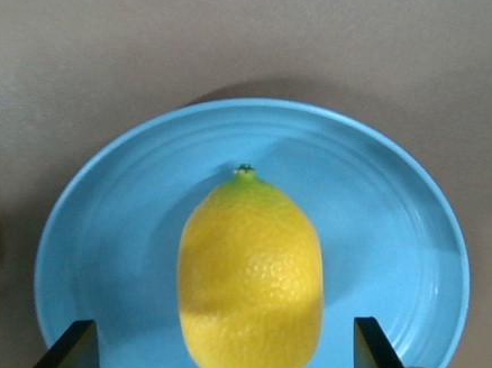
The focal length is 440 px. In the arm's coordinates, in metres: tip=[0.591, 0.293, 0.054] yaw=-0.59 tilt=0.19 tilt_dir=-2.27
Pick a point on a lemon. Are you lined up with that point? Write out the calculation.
Lemon: at (249, 281)
Going straight down, the gripper lands at: (226, 324)
Gap right in the picture ≈ 0.010 m
Gap up in the picture ≈ 0.017 m
Picture right, in the arm's axes = (cos(yaw), sin(yaw)) = (cos(-0.59), sin(-0.59)) = (0.831, -0.556)
Picture up, in the arm's axes = (-sin(yaw), cos(yaw)) = (0.556, 0.831)
Move = gap right × picture right + gap up × picture up = 0.010 × (0.831, -0.556) + 0.017 × (0.556, 0.831) = (0.018, 0.009) m
Goal = tip + move = (0.591, 0.293) + (0.018, 0.009) = (0.609, 0.302) m
Length of the move = √(0.018² + 0.009²) = 0.02012 m
Lined up (within 0.02 m)? 0.02012 ≥ 0.02, so no
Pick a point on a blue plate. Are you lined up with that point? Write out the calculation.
Blue plate: at (399, 233)
Going straight down, the gripper lands at: (226, 324)
Gap right in the picture ≈ 0.079 m
Gap up in the picture ≈ 0.013 m
Picture right, in the arm's axes = (cos(yaw), sin(yaw)) = (cos(-0.59), sin(-0.59)) = (0.831, -0.556)
Picture up, in the arm's axes = (-sin(yaw), cos(yaw)) = (0.556, 0.831)
Move = gap right × picture right + gap up × picture up = 0.079 × (0.831, -0.556) + 0.013 × (0.556, 0.831) = (0.073, -0.033) m
Goal = tip + move = (0.591, 0.293) + (0.073, -0.033) = (0.664, 0.260) m
Length of the move = √(0.073² + (-0.033)²) = 0.080 m
Lined up (within 0.02 m)? 0.080 ≥ 0.02, so no
